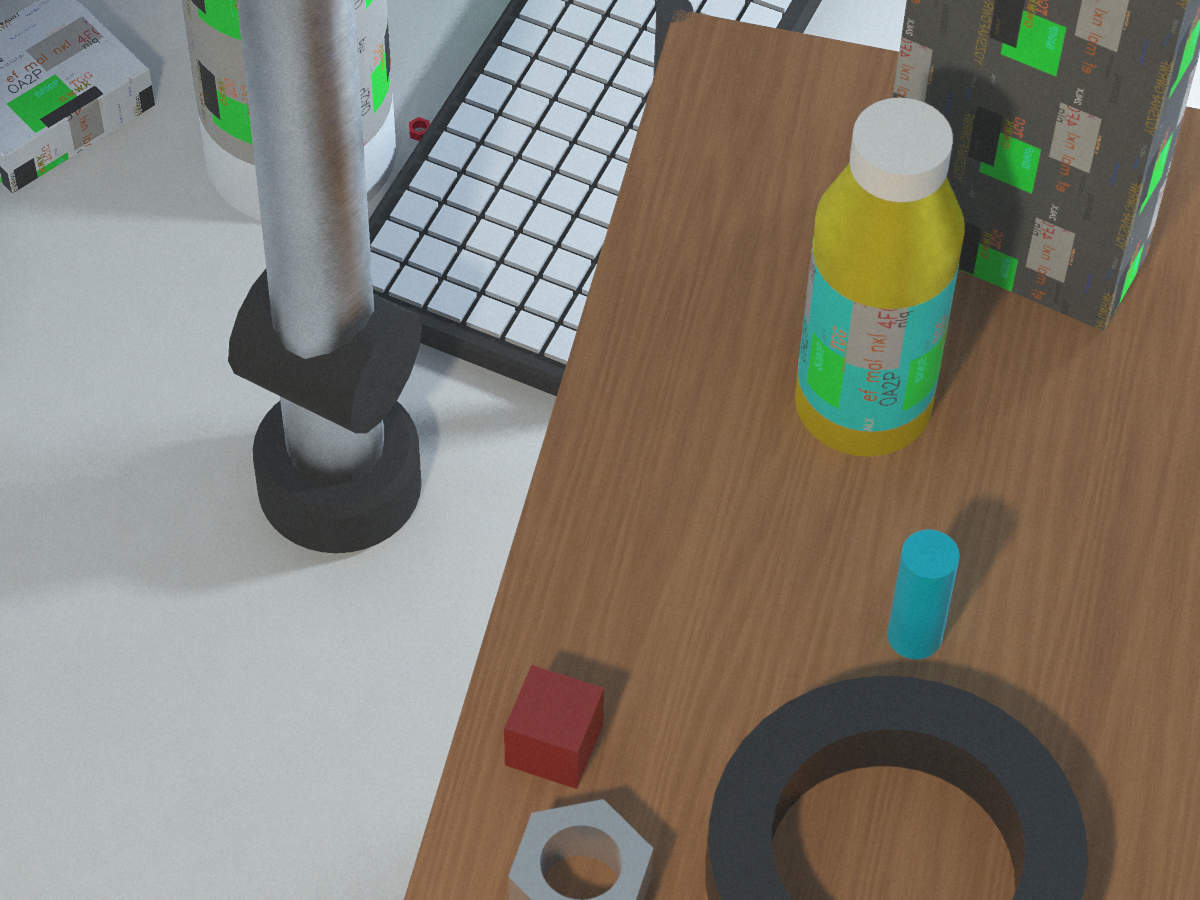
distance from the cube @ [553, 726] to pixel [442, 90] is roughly fifty-six centimetres
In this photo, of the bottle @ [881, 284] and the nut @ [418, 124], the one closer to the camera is the bottle.
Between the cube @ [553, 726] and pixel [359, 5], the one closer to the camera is the cube @ [553, 726].
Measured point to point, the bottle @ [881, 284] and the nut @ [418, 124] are fifty-two centimetres apart.
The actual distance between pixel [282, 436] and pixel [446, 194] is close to sixteen centimetres.
